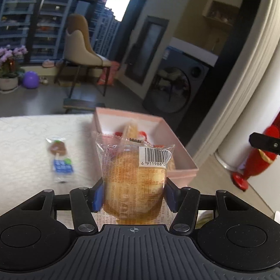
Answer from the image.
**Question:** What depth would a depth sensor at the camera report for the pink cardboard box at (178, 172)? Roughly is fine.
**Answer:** about 29 centimeters

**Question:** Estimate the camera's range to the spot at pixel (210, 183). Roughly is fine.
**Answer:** about 126 centimeters

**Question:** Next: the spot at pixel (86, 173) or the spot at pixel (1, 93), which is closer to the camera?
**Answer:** the spot at pixel (86, 173)

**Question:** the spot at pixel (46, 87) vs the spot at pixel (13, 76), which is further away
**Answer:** the spot at pixel (46, 87)

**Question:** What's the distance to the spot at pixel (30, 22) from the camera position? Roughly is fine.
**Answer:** about 115 centimeters

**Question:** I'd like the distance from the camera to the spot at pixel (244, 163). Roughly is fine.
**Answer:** about 154 centimeters

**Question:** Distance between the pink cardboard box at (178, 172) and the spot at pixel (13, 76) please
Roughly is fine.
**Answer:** about 173 centimeters

